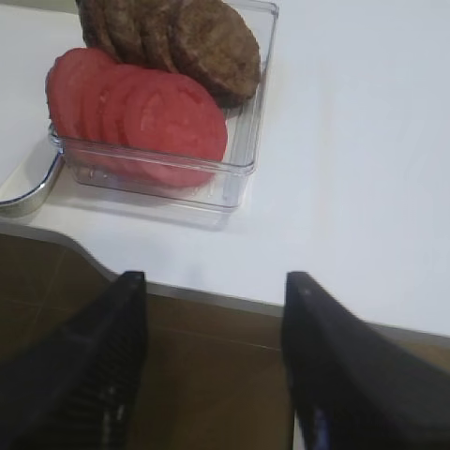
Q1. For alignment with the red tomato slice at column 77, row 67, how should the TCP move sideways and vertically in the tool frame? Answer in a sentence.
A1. The alignment correction needed for the red tomato slice at column 77, row 67 in the gripper's own frame is 9.0 cm left and 4.5 cm up.

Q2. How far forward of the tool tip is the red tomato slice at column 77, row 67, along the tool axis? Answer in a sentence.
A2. Along the tool axis, the red tomato slice at column 77, row 67 sits beyond the tool tip by 20.9 cm.

